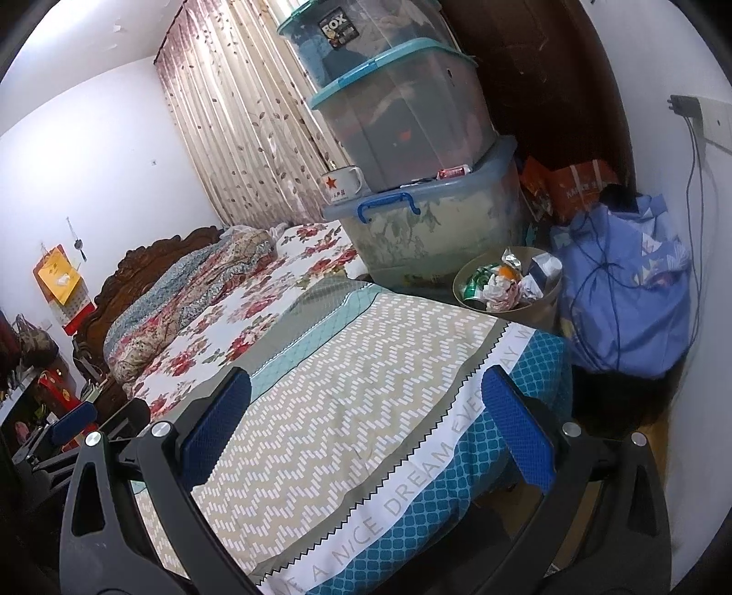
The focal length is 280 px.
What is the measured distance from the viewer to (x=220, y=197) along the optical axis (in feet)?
7.150

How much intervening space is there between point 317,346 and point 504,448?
392 millimetres

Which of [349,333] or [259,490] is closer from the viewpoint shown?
[259,490]

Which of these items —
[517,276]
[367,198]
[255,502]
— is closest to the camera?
[255,502]

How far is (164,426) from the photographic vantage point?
0.213ft

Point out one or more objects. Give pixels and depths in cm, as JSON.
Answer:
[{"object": "round waste bin", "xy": [508, 281], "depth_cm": 41.5}]

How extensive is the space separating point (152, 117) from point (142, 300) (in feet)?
5.864

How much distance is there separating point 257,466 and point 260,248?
1.472 metres

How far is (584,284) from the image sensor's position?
535 mm

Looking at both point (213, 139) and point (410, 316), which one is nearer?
point (410, 316)

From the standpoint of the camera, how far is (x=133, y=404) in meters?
0.119

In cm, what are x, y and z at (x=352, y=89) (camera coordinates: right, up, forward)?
(-2.7, 47.1, 52.6)

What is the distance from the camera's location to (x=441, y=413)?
0.983 ft

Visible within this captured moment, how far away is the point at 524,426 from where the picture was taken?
0.246ft

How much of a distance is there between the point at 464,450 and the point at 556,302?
0.327 metres

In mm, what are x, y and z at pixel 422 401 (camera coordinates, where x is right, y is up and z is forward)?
(71, -132, 327)

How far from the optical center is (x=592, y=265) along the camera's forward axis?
547mm

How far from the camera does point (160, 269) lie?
6.297 ft
